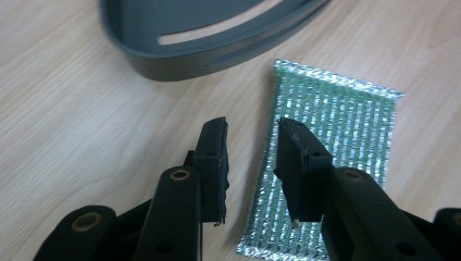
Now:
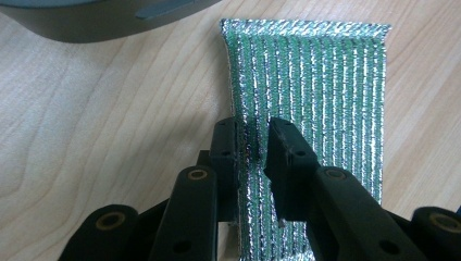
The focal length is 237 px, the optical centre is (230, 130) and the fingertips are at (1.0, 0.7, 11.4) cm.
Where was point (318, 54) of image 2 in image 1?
[339, 97]
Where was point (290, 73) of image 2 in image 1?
[315, 103]
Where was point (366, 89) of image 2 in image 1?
[375, 132]
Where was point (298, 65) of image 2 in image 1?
[322, 100]
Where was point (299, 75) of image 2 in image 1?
[321, 107]
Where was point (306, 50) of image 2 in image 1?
[330, 92]
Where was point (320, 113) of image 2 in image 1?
[333, 139]
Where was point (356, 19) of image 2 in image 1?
[372, 80]
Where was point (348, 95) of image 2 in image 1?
[359, 132]
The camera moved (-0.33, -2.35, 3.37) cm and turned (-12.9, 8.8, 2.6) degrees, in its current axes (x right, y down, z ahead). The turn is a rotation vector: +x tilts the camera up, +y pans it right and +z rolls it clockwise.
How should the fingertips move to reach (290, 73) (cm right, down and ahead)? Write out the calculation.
In image 1: (315, 103)
Lens distortion: small
Without the rotation = (315, 103) rotated by (12.9, -8.8, -2.6) degrees = (276, 46)
Disparity in y = 46 − 73 = -27 px
Pixels from centre = 46 − 130 = -84 px
Depth = (focal length × move down − pixels from centre × move ahead) ÷ disparity = (237 × (-2.35) − (-84) × 3.37) ÷ (-27) = (-556.95 − (-283.08)) ÷ (-27) = -273.87 ÷ (-27) = 10.1 cm
Right of the camera = (x − centre x) × depth ÷ focal length = (290 − 230) × 10.1 ÷ 237 = 2.6 cm
Down from the camera = (y − centre y) × depth ÷ focal length = (73 − 130) × 10.1 ÷ 237 = -2.4 cm
Offset = (right, down, depth) − fingertips = (2.6, -2.4, 10.1) − (1.0, 0.7, 11.4) = (1.6, -3.1, -1.3) cm
Is that point where the fingertips would close? no
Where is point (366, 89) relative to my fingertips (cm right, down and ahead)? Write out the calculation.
In image 1: (375, 132)
Lens distortion: small
Without the rotation = (375, 132) rotated by (12.9, -8.8, -2.6) degrees = (331, 74)
Disparity in x = 331 − 366 = -35 px
Pixels from centre = 331 − 230 = 101 px
Depth = (focal length × move right − pixels from centre × move ahead) ÷ disparity = (237 × (-0.33) − 101 × 3.37) ÷ (-35) = (-78.21 − 340.37) ÷ (-35) = -418.58 ÷ (-35) = 12.0 cm
Right of the camera = (x − centre x) × depth ÷ focal length = (366 − 230) × 12.0 ÷ 237 = 6.9 cm
Down from the camera = (y − centre y) × depth ÷ focal length = (89 − 130) × 12.0 ÷ 237 = -2.1 cm
Offset = (right, down, depth) − fingertips = (6.9, -2.1, 12.0) − (1.0, 0.7, 11.4) = (5.9, -2.8, 0.6) cm
Is that point where the fingertips would close? no
